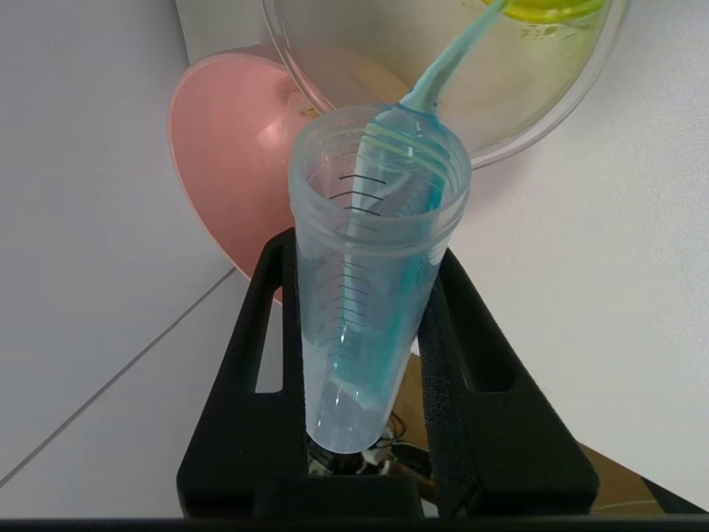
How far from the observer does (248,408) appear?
0.075m

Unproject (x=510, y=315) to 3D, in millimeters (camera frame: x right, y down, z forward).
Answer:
(96, 31, 304)

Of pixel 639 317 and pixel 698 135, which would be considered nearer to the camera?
pixel 698 135

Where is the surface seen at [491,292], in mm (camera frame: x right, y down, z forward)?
(83, 16, 300)

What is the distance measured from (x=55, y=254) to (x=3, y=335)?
5.5 cm

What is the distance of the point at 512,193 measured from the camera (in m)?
0.247

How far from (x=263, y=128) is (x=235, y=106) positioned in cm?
2.4

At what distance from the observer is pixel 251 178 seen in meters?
0.279

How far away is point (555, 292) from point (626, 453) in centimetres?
13.7

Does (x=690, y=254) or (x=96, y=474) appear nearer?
(x=690, y=254)

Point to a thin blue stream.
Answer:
[454, 58]

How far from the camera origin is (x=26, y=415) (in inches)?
11.69

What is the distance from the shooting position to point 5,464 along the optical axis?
0.975ft

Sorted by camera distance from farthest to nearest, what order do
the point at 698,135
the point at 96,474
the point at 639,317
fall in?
the point at 96,474, the point at 639,317, the point at 698,135

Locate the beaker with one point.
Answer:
(512, 110)

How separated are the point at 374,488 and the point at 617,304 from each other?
0.756 feet

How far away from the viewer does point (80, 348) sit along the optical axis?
317 mm

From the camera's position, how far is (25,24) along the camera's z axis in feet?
0.699

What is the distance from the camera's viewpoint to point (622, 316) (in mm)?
255
